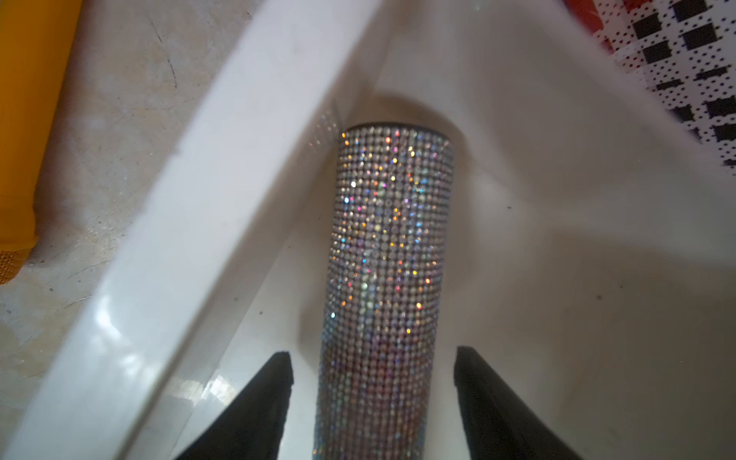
**Give the depth of the spot at pixel column 261, row 395 relative to the camera. Give it in centimetres. Number only.**
7.3

**For this photo, is the spot at pixel column 114, row 79 or the spot at pixel column 229, row 406 closer to the camera?**
spot at pixel column 229, row 406

**Distance of the spot at pixel column 662, row 85 relative to the spot at pixel column 77, row 226, in centimetres? Number only.**
60.8

**Tell me if the spot at pixel column 290, row 371 is nearer to the camera than 20 centimetres.**
Yes.

**Between the spot at pixel column 77, row 226 and the spot at pixel column 662, row 85, which is at greater depth?**
spot at pixel column 662, row 85

**Looking at this photo, what's the depth of the spot at pixel column 110, row 168, in centimetres? Number only.**
21.7

